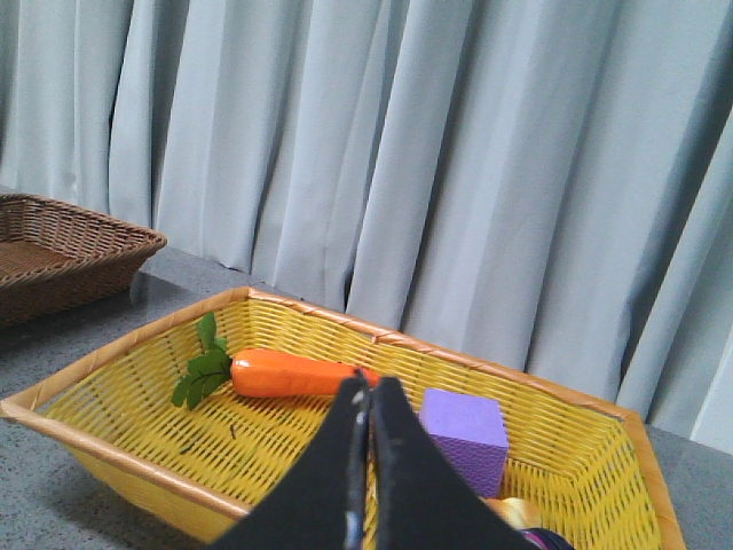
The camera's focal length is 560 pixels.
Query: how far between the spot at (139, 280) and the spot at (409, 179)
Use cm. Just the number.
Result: 36.0
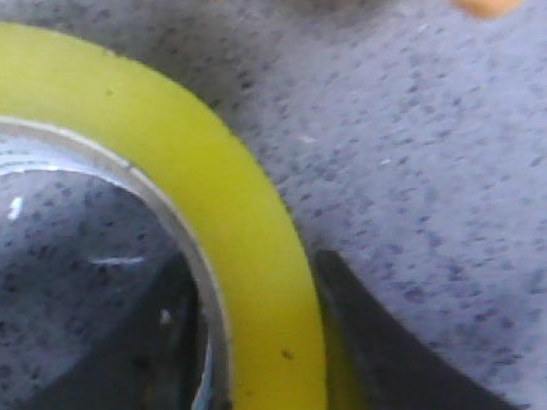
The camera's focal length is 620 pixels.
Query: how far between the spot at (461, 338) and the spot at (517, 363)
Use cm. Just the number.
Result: 1.5
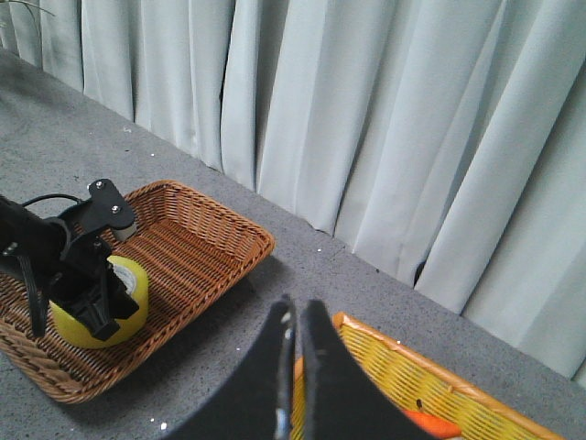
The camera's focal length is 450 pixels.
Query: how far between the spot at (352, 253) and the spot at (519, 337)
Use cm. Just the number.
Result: 27.2
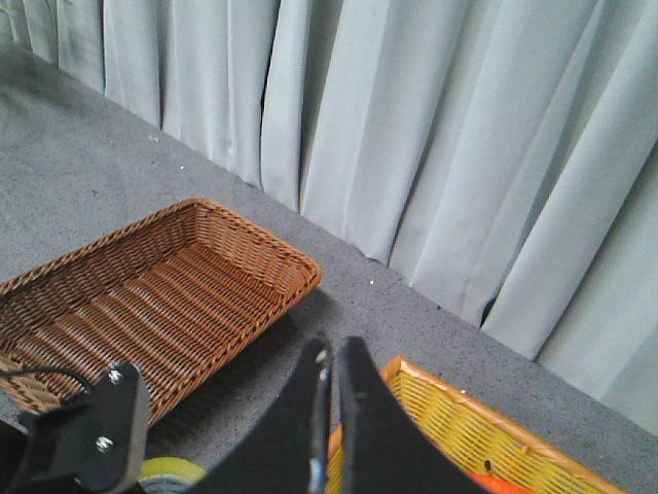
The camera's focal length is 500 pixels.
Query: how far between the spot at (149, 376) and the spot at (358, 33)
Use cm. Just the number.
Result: 46.0
